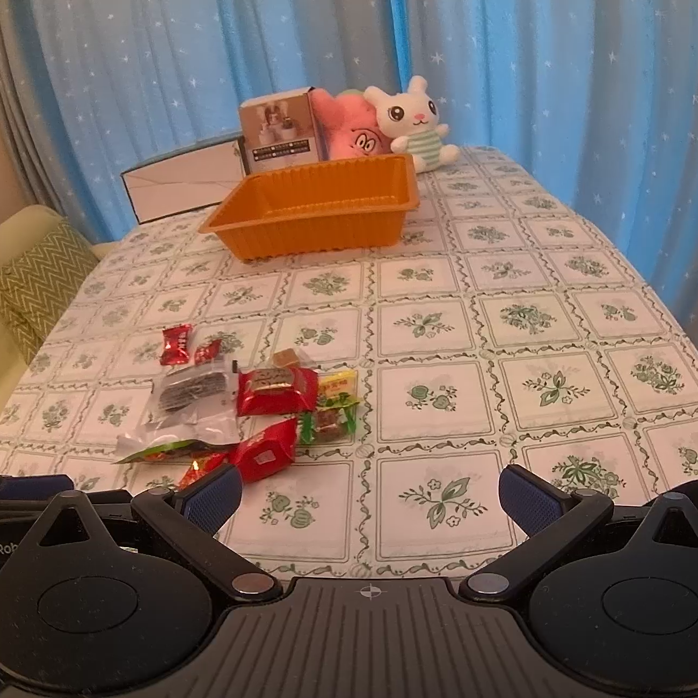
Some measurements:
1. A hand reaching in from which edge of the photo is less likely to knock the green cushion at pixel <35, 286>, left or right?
right
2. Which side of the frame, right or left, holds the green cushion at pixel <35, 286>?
left
